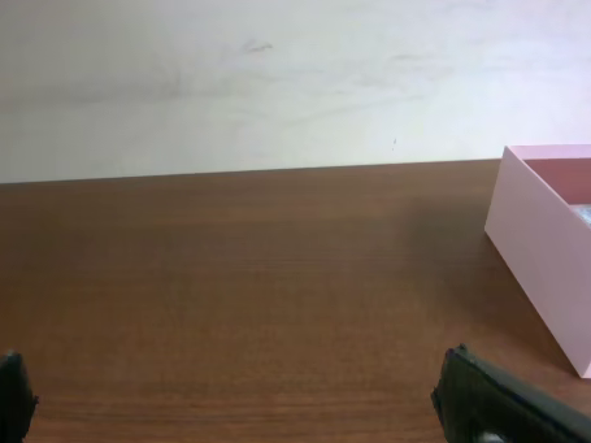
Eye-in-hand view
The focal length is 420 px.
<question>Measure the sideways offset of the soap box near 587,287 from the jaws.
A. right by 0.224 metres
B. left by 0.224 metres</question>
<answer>A. right by 0.224 metres</answer>
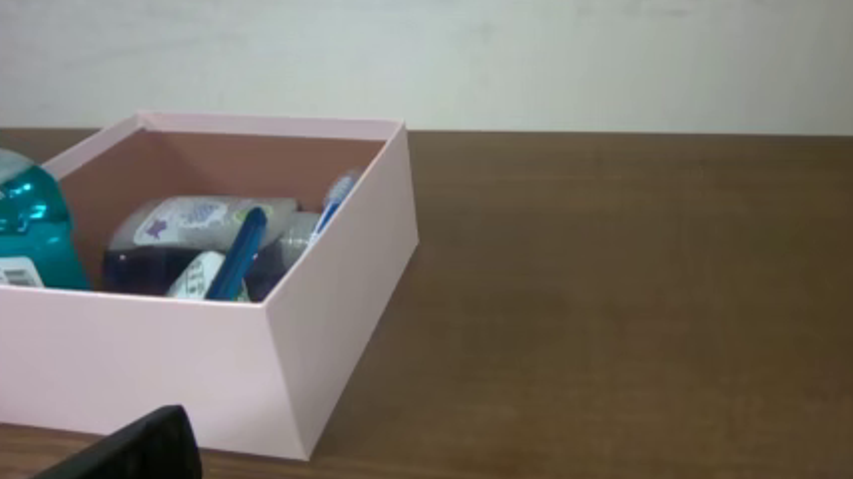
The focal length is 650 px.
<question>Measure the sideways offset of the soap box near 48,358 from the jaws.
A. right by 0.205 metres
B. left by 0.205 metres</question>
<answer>B. left by 0.205 metres</answer>
